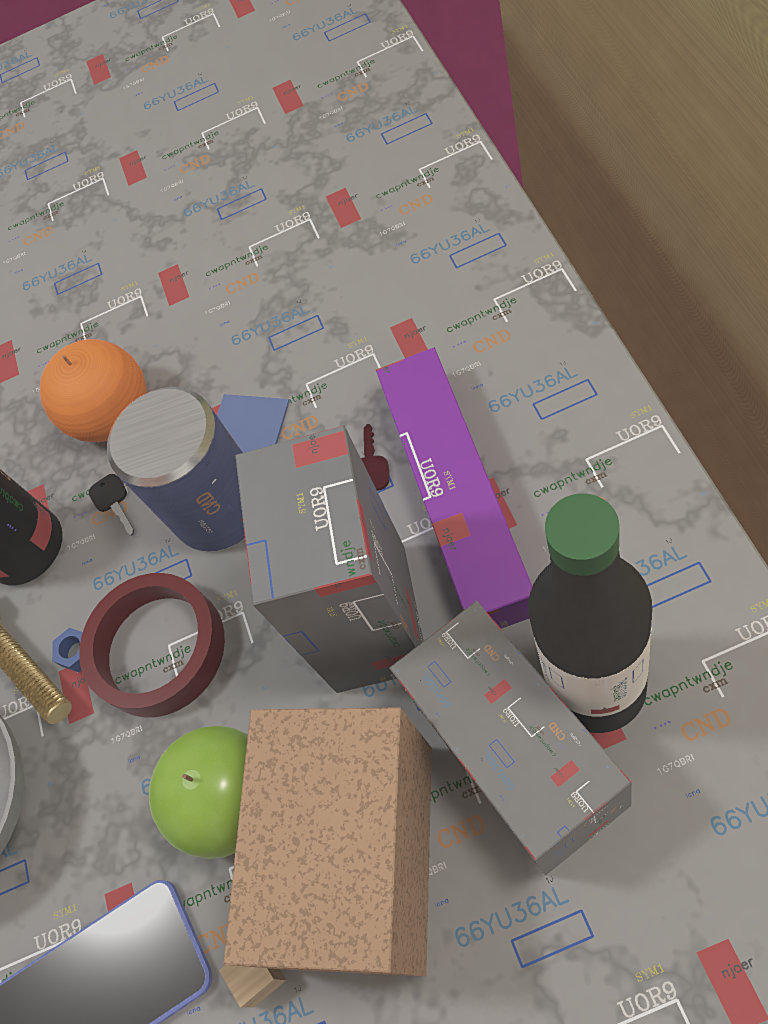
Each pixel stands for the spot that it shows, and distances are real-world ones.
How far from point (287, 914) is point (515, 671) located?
0.17m

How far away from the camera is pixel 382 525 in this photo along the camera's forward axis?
577mm

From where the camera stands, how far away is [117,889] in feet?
2.00

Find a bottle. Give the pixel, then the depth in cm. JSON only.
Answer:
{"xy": [591, 616], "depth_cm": 44.1}

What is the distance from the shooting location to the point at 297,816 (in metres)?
0.51

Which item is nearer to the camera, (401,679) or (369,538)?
(369,538)

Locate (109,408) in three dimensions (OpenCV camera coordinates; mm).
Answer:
(-203, -76, 716)

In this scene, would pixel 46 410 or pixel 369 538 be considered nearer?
pixel 369 538

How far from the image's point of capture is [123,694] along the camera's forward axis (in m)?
0.64

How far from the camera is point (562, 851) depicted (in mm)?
528

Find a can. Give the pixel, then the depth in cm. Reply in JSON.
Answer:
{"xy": [180, 466], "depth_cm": 60.5}

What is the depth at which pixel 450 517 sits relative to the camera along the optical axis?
630mm

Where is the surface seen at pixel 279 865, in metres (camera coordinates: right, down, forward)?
(-0.053, 0.181, 0.496)

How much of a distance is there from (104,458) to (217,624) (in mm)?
188

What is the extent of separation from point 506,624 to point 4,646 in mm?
349

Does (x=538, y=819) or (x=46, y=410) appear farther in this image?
(x=46, y=410)

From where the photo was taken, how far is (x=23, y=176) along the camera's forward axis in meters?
0.93

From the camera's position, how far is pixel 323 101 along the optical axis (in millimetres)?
886

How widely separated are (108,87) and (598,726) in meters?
0.78
